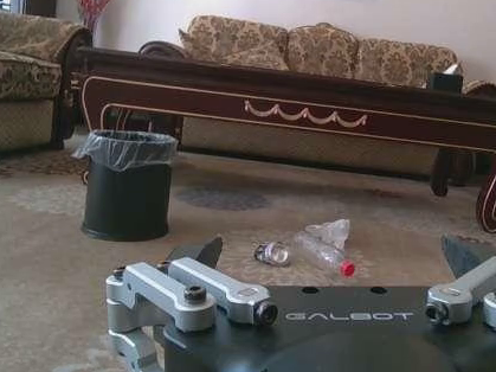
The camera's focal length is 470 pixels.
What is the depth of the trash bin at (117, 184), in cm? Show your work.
Physical size ~ 20.3 cm
Edge pixels: (87, 183), (170, 188)
Size in the image = sqrt((170 - 87)**2 + (188 - 183)**2) = 83 px
Distance from the camera = focal length * physical size / size in the image = 470 * 20.3 / 83 = 115.0 cm
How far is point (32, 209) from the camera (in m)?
1.349
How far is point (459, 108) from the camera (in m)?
1.710
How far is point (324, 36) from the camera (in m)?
3.474
